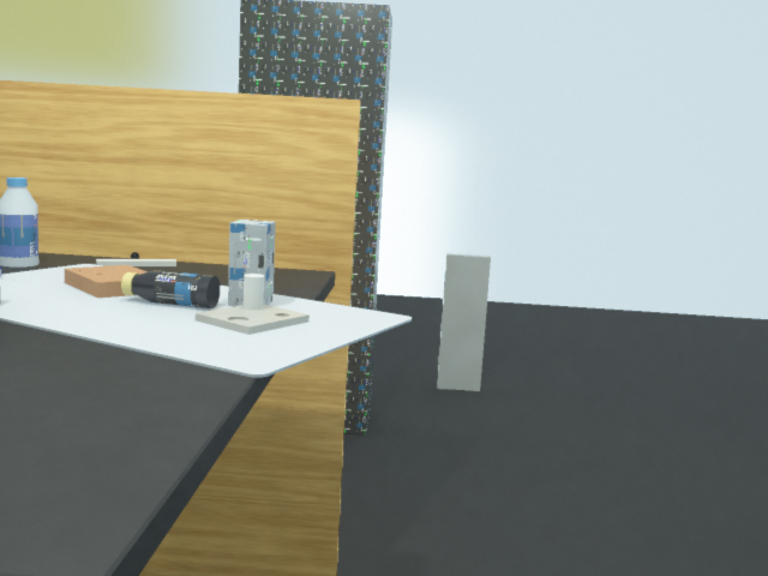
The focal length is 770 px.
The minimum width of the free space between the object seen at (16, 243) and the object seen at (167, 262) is 8.9 centimetres.
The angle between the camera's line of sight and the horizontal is 10°.
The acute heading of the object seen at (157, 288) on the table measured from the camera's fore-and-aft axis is 78°.
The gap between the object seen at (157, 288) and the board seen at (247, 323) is 3.3 centimetres.
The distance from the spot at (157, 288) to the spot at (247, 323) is 17.2 centimetres.
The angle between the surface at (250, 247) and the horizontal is 90°.
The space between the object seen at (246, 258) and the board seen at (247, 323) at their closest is 1.0 centimetres.
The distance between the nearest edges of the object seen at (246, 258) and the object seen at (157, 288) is 1.1 centimetres.
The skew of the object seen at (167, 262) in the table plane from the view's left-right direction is 21°.
